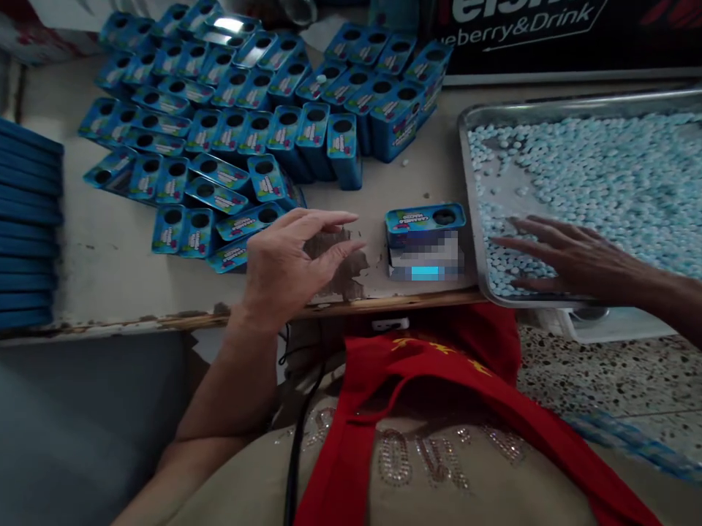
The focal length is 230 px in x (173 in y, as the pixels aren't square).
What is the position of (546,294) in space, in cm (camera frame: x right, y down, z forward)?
(26.4, 5.7, 29.3)

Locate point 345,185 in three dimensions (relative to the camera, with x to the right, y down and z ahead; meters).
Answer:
(-0.007, -0.159, 0.370)

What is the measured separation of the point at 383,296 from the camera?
342 mm

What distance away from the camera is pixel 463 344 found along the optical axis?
37.1 centimetres

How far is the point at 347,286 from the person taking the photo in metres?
0.353

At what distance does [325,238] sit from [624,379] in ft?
4.891

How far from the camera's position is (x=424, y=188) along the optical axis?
1.181 ft

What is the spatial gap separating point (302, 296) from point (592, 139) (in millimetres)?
517

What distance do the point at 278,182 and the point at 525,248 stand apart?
12.63 inches

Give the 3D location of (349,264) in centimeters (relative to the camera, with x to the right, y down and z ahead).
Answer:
(-0.1, 0.3, 35.3)

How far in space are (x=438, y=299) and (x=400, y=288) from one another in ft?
0.191

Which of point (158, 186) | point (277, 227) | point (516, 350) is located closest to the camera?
point (277, 227)

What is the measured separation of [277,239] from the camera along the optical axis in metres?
0.182

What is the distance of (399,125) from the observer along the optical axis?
30.5cm

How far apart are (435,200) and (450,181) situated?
0.050 m

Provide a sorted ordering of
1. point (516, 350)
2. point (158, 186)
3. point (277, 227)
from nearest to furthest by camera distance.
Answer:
1. point (277, 227)
2. point (158, 186)
3. point (516, 350)

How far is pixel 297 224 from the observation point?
18.9 centimetres

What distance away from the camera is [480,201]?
336 millimetres

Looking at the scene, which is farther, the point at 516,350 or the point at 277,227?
the point at 516,350

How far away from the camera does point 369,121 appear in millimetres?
308

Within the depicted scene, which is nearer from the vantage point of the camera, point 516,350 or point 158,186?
point 158,186

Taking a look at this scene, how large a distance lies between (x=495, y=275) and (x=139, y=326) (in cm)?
54.5
